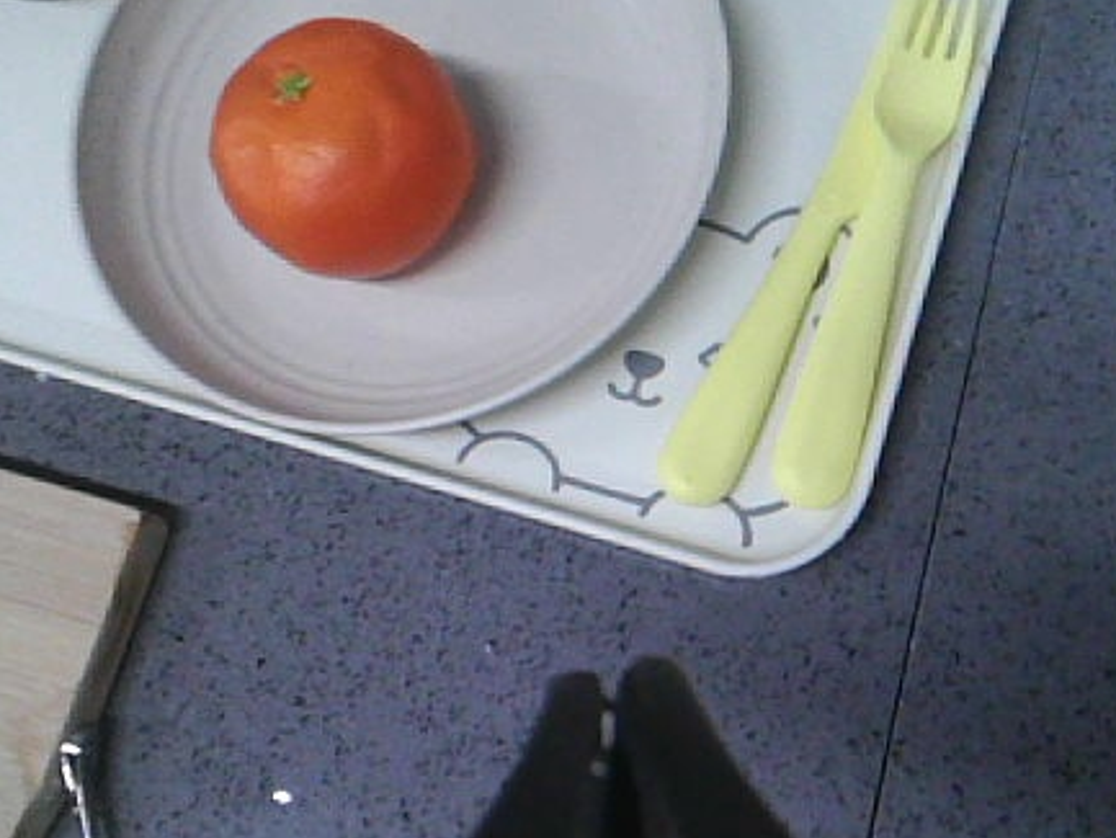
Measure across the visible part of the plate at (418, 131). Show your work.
True span ≈ 19.4 cm
Endpoints: (78, 131), (722, 131)
Span in the image = 722 - 78 = 644 px
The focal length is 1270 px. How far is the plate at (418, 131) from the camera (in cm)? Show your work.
Distance = focal length · true span / span in the image = 1270 · 19.4 / 644 = 38.3 cm
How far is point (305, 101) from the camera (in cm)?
33.4
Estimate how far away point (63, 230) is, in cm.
40.7
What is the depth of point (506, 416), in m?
0.37
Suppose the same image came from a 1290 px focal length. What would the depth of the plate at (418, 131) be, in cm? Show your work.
Distance = focal length · true span / span in the image = 1290 · 19.4 / 644 = 38.9 cm
